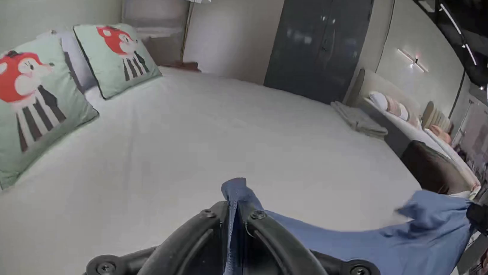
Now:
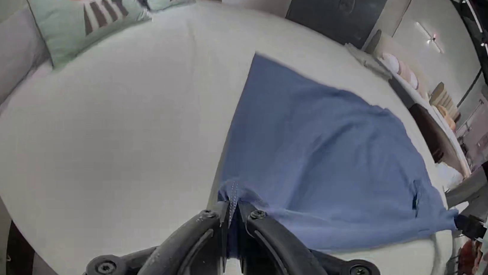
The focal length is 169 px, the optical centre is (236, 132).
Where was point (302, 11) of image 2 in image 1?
[284, 61]
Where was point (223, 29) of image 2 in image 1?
[174, 131]
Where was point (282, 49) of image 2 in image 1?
[248, 156]
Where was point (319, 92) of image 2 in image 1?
hidden
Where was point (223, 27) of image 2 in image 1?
[175, 127]
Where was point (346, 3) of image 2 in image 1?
[326, 47]
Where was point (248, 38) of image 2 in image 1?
[203, 145]
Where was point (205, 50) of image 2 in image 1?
[136, 190]
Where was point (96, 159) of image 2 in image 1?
out of view
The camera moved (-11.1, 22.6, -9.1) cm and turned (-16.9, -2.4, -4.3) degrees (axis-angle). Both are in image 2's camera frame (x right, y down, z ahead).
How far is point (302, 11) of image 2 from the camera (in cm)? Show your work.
In image 1: (284, 61)
Lens distortion: too large to triangulate
Depth ≈ 206.8 cm
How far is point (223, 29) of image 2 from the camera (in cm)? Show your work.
In image 1: (174, 131)
Lens distortion: too large to triangulate
Depth ≈ 54.8 cm
